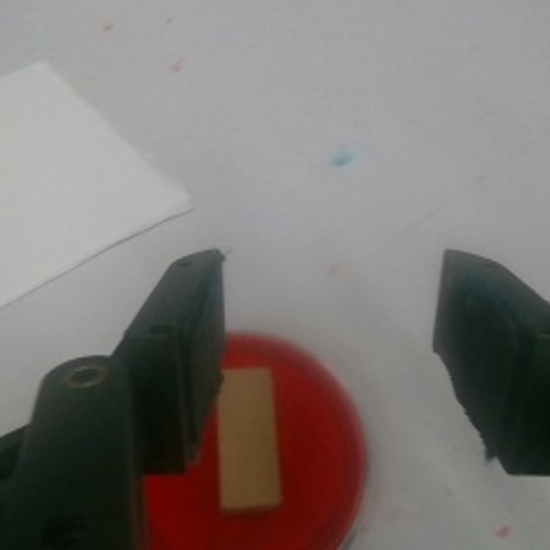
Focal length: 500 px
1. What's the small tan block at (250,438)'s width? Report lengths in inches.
0.6in.
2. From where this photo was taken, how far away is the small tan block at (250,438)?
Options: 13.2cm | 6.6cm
13.2cm
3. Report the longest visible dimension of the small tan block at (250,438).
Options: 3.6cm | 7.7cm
3.6cm
